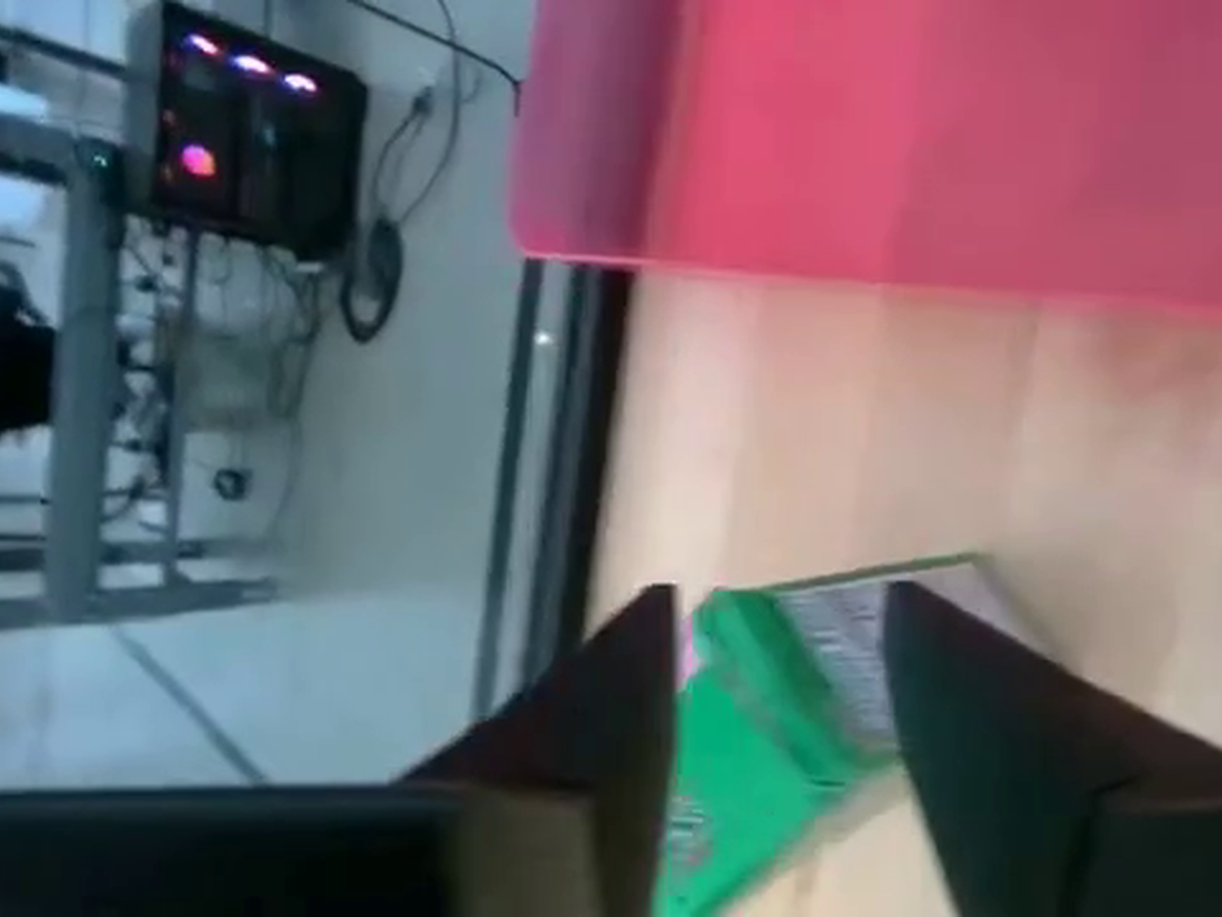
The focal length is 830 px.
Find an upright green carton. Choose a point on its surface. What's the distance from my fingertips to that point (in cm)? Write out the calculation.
Where the fingertips would meet: pixel (776, 611), depth ≈ 11.0 cm
Upright green carton: pixel (759, 727), depth ≈ 13.6 cm
Forward = object depth − fingertip depth = 13.6 − 11.0 = 2.6 cm
Right of the fingertips ≈ 0.0 cm
Down from the fingertips ≈ 2.4 cm
Straight-line distance = √(forward² + right² + down²) = √(2.6² + 0.0² + 2.4²) = 3.5 cm
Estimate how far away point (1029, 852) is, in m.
0.07
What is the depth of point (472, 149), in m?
1.77
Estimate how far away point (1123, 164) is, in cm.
21.1
